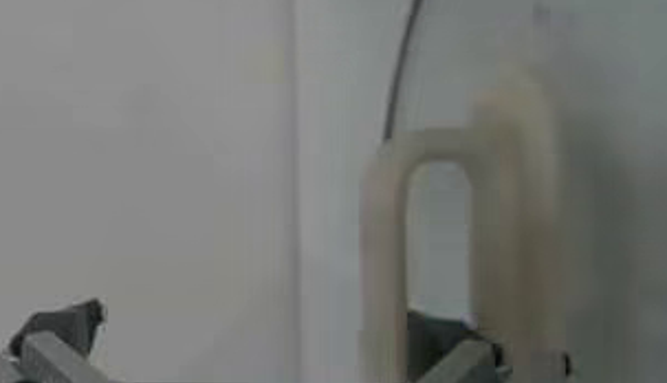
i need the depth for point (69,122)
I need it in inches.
17.4 in
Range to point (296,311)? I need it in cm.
48.7 cm
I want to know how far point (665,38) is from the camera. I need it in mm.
194 mm
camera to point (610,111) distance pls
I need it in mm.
214 mm
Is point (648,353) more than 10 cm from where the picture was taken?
yes
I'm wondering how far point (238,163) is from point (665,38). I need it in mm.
316 mm
